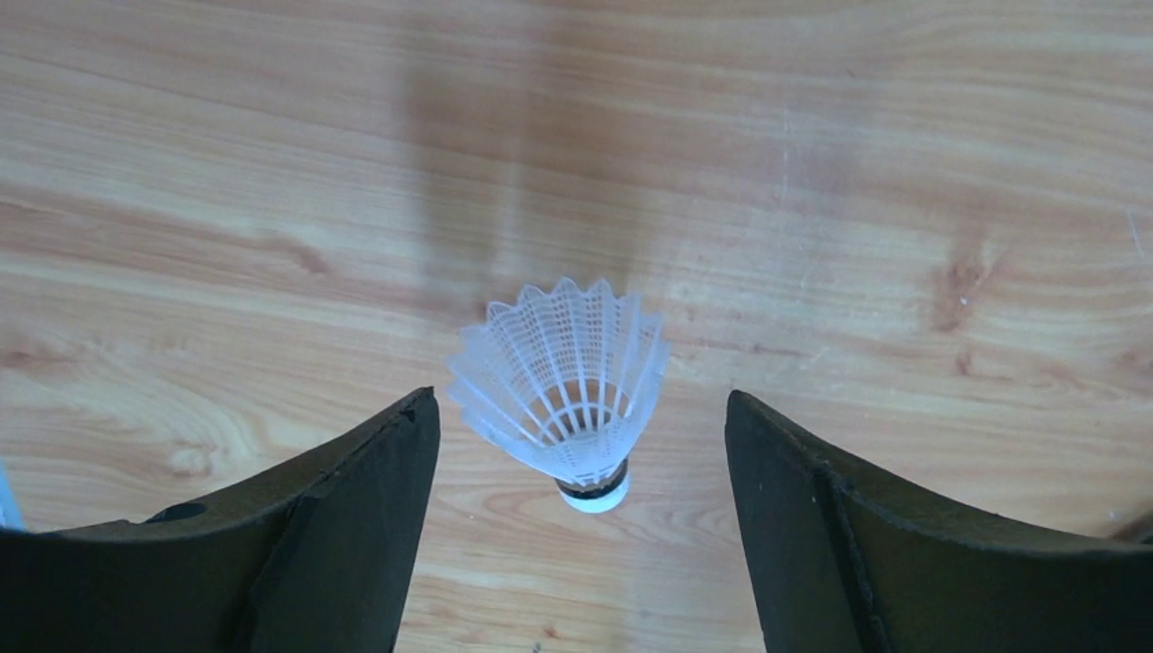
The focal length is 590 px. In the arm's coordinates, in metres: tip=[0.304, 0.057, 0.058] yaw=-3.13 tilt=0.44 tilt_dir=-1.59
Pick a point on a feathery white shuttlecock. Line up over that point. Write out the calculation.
Feathery white shuttlecock: pixel (558, 366)
Going straight down, the gripper lands at: (580, 357)
Error right in the picture ≈ -0.007 m
Error up in the picture ≈ -0.002 m
Picture right, in the arm's axes = (cos(yaw), sin(yaw)) = (cos(-3.13), sin(-3.13)) = (-1.000, -0.012)
Picture up, in the arm's axes = (-sin(yaw), cos(yaw)) = (0.012, -1.000)
Move = error right × picture right + error up × picture up = -0.007 × (-1.000, -0.012) + (-0.002) × (0.012, -1.000) = (0.007, 0.002) m
Target = tip + move = (0.304, 0.057) + (0.007, 0.002) = (0.311, 0.059) m
Length of the move = √(0.007² + 0.002²) = 0.007 m
Lined up before moving (within 0.02 m)? 0.007 < 0.02, so yes
